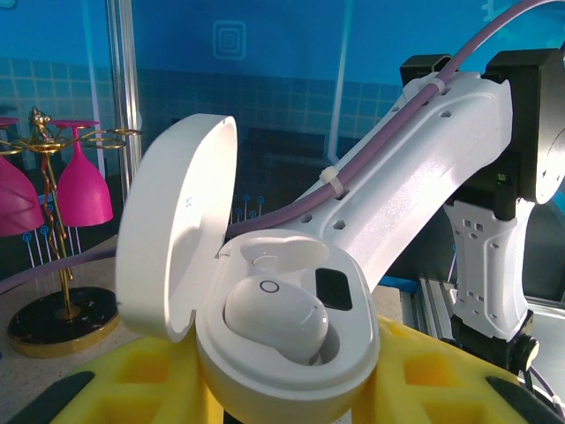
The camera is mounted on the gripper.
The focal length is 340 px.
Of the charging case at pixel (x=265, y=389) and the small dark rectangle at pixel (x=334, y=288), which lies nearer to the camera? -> The charging case
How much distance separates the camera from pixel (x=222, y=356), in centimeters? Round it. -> 6 cm
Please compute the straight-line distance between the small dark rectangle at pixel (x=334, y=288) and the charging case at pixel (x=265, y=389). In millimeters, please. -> 29 mm
